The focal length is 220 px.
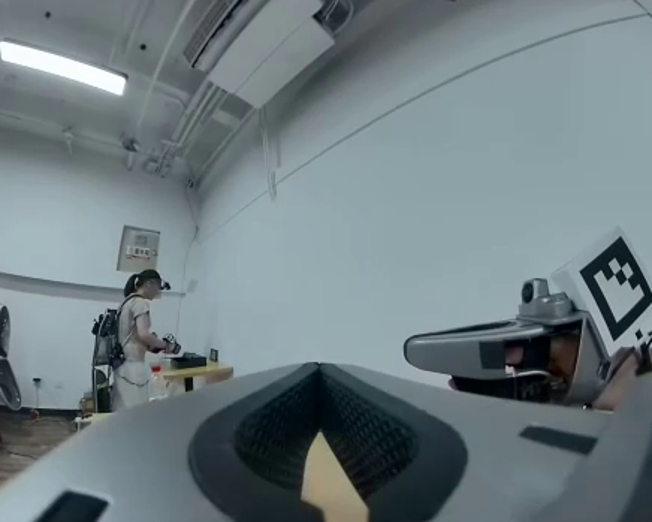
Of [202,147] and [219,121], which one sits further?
[202,147]

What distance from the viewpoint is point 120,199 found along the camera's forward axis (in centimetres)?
215.6

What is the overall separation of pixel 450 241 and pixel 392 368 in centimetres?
60.8

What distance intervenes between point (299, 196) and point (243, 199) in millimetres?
840

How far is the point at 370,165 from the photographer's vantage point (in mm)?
1164

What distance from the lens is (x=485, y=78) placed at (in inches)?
30.44

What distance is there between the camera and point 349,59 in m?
1.40

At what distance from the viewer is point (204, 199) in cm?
286.2

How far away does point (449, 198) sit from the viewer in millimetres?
880

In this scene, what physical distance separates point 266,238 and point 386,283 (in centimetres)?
102.0

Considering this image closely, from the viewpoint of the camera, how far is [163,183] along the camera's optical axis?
2619mm

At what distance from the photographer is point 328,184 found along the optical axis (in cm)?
134.2

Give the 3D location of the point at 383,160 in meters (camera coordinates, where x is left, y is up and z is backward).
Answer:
(-0.304, 0.526, -1.110)

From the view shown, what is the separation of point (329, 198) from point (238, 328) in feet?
4.28

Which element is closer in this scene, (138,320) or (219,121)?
(138,320)

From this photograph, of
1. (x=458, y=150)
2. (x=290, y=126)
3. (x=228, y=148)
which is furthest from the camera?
(x=228, y=148)

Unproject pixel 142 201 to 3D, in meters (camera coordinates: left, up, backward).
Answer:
(2.364, 0.760, -2.383)

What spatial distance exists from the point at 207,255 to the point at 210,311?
2.212 ft

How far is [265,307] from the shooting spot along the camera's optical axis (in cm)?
159.1

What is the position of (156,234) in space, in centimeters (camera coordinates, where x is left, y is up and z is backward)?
(217.1, 33.3, -247.7)

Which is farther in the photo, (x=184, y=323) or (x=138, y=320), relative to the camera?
(x=184, y=323)

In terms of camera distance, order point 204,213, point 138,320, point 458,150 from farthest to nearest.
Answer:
point 204,213
point 138,320
point 458,150

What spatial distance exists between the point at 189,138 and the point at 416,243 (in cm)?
268.4
